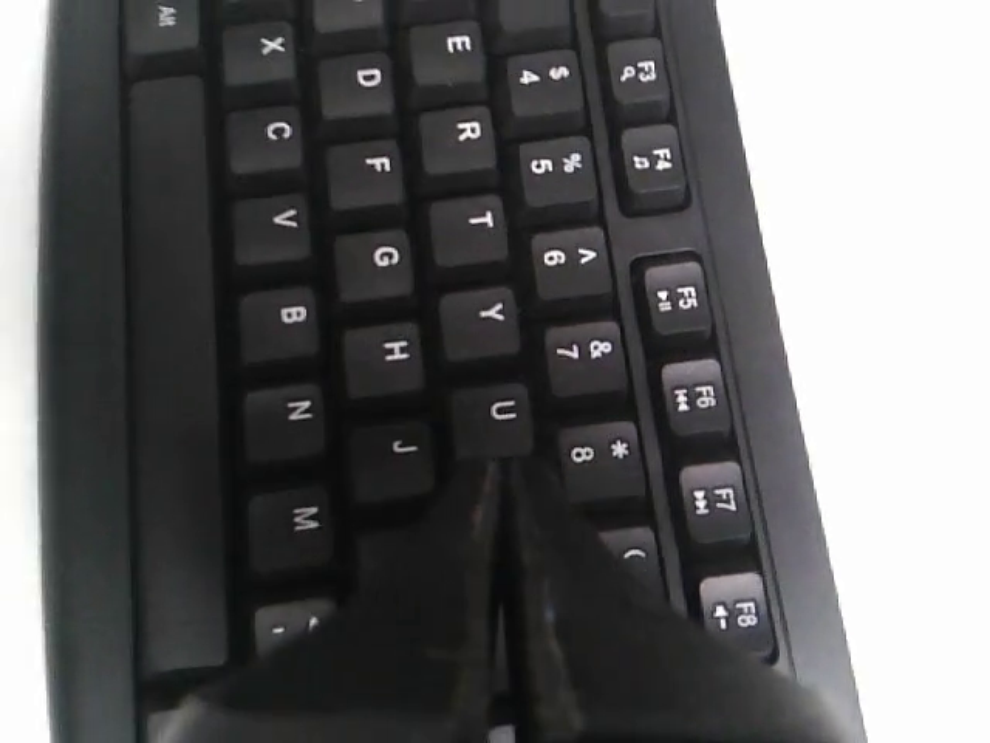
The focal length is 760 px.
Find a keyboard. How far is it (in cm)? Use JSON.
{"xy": [373, 243], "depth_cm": 14.8}
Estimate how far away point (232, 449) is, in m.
0.141
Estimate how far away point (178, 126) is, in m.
0.154
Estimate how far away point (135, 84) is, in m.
0.157
